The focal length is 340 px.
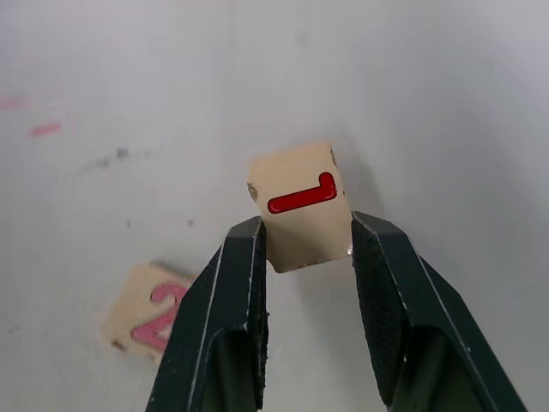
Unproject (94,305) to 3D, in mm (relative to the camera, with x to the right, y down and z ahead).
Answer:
(-59, 33, 109)

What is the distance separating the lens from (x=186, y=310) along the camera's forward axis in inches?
2.50

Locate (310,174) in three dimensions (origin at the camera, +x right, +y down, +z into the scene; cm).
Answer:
(1.0, -0.9, 10.1)

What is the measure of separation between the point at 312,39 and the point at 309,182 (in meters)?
0.077

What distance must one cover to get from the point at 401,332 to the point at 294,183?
0.052 m

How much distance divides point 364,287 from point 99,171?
10.1cm

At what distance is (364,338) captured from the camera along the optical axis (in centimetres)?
9.0

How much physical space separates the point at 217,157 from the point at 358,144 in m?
0.054

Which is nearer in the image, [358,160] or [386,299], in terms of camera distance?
[386,299]

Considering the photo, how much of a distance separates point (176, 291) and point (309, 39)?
11.4 cm

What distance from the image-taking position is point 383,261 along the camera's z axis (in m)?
0.069

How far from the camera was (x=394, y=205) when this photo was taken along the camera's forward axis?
122mm

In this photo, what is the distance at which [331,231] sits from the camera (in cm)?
9.7

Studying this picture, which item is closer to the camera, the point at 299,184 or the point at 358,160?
the point at 299,184

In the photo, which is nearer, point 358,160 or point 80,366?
point 80,366

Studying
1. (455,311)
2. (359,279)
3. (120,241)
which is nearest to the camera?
(455,311)

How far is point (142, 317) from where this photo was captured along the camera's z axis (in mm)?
108

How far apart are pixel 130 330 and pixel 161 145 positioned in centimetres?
6.6

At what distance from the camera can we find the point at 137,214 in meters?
0.119

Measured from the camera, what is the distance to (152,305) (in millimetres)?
109

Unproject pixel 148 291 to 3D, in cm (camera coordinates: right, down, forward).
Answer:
(-4.1, 2.8, 11.1)

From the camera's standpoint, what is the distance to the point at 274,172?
0.333 ft

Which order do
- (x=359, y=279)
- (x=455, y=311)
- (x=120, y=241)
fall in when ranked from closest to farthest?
(x=455, y=311), (x=359, y=279), (x=120, y=241)
